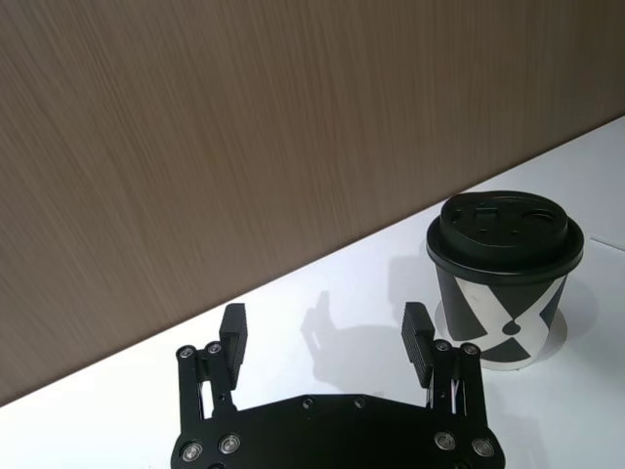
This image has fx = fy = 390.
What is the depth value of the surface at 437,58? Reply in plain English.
Roughly 16.2 inches.

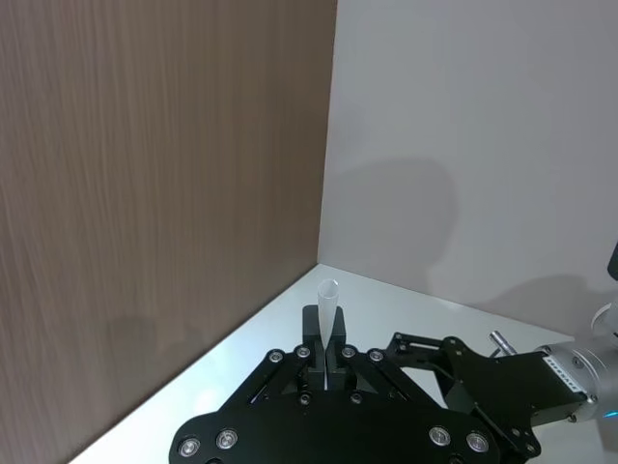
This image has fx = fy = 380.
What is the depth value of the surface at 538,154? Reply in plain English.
Roughly 22.9 inches.

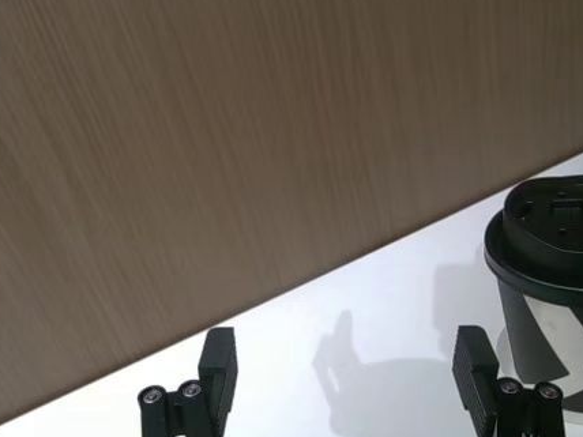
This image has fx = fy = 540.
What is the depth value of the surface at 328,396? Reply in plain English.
Roughly 12.6 inches.

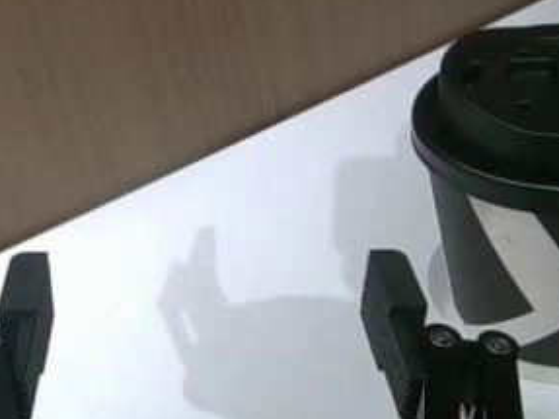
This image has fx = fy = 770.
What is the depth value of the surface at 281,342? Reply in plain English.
Roughly 12.8 inches.

